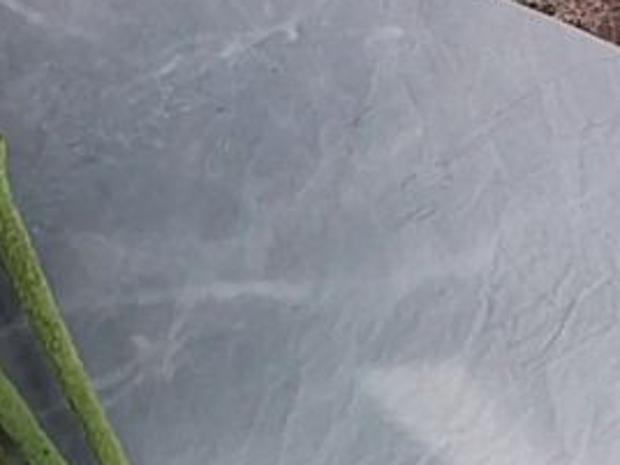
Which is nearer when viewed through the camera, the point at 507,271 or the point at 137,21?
the point at 137,21

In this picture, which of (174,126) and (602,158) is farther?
(602,158)

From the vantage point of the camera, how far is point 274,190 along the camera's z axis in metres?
0.212

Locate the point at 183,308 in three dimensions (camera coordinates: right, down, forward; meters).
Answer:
(-0.031, 0.019, 0.194)

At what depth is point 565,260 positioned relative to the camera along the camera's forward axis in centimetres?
24.5

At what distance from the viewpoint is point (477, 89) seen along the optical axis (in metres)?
0.248

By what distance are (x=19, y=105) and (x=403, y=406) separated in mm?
128

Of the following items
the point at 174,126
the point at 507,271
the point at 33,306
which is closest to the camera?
the point at 33,306

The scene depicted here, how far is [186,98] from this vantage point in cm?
21.0

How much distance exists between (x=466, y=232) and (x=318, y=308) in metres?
0.054

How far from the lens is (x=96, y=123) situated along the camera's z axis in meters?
0.198

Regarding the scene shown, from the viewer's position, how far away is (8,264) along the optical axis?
162mm

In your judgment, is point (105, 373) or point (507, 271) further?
point (507, 271)

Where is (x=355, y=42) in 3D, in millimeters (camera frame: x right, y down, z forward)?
(13, -57, 235)

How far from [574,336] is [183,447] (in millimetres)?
128

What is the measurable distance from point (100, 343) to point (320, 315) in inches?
2.28

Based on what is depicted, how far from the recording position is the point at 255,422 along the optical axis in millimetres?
193

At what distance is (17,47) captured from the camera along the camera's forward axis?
19.5 cm

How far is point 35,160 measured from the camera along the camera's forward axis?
18.9 centimetres

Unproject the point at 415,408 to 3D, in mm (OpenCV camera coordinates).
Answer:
(29, 48, 212)

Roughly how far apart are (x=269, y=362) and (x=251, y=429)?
0.018 m

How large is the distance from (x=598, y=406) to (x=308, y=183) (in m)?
0.115

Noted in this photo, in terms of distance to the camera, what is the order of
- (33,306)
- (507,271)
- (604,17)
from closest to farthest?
1. (33,306)
2. (507,271)
3. (604,17)
